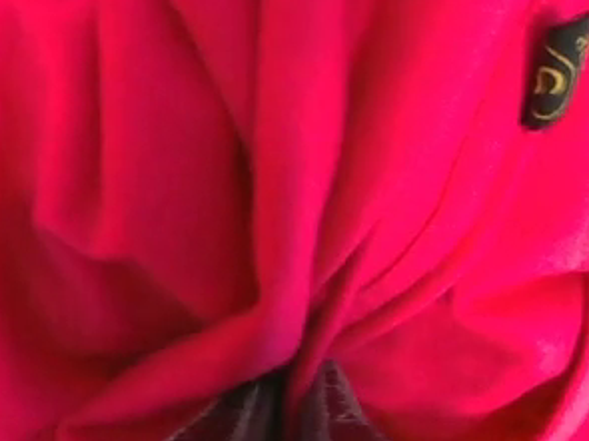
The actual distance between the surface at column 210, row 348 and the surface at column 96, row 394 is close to 20 millimetres.
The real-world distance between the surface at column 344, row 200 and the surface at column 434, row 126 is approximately 16 millimetres.
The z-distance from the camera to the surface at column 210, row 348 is 114 millimetres.
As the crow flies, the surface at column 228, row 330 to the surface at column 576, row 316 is 70 millimetres.
